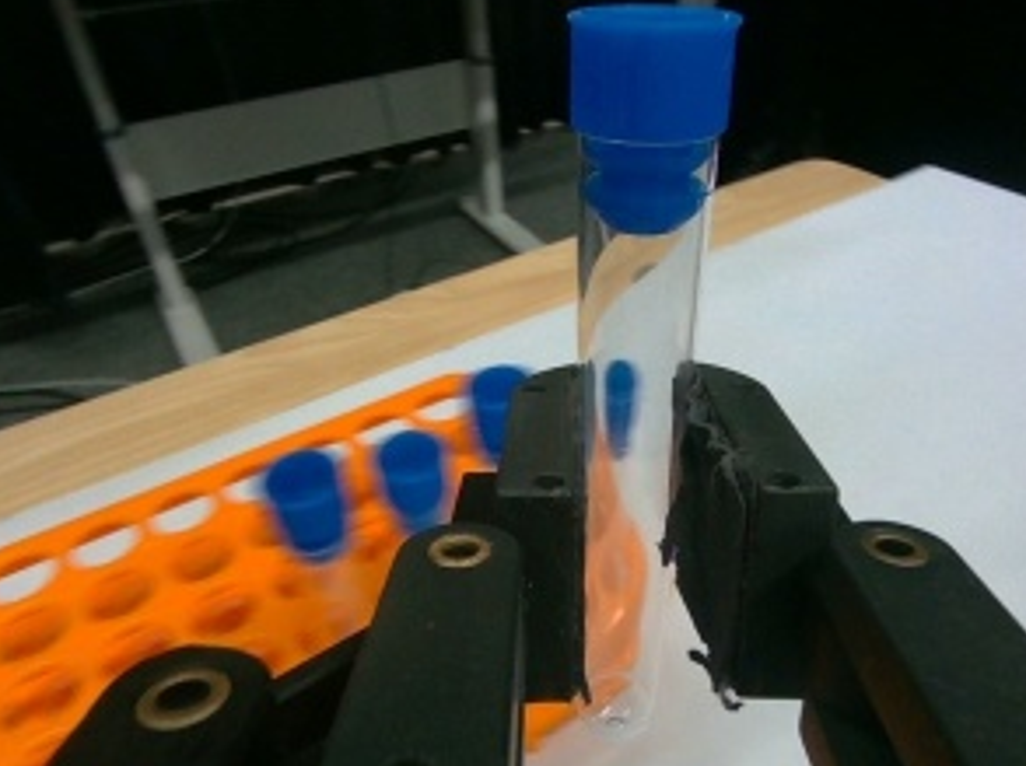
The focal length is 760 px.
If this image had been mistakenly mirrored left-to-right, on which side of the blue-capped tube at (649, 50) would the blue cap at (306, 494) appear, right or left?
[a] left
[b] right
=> b
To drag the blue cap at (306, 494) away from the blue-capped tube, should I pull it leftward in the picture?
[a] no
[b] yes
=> b
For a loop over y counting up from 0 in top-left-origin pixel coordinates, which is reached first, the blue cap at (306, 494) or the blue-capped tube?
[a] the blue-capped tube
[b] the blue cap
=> a
